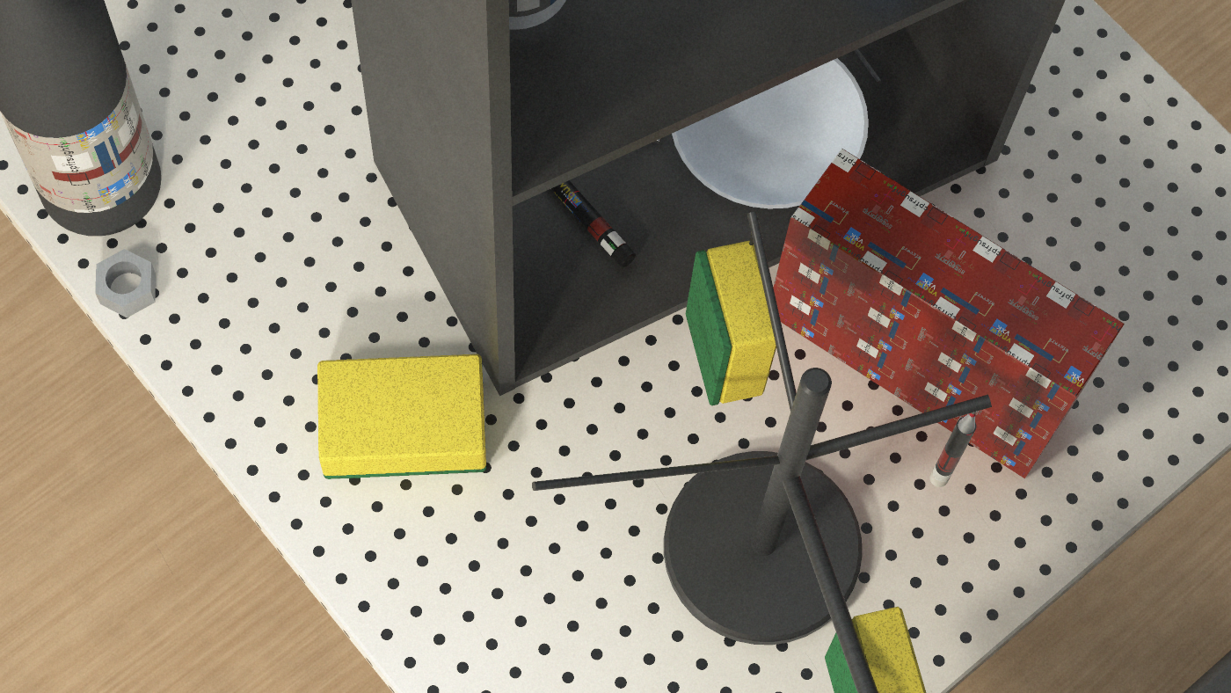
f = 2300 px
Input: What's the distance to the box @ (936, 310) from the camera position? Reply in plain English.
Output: It's roughly 1.47 meters from the lens.
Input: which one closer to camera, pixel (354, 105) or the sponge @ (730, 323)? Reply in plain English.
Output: I'd say the sponge @ (730, 323).
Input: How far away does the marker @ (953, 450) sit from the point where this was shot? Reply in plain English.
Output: Somewhere near 1.46 meters.
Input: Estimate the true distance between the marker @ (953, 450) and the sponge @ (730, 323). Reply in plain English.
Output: Around 0.20 meters, point to point.
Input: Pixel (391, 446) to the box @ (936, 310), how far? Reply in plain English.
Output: I'd say 0.38 meters.
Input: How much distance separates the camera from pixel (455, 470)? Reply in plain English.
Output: Roughly 1.59 meters.
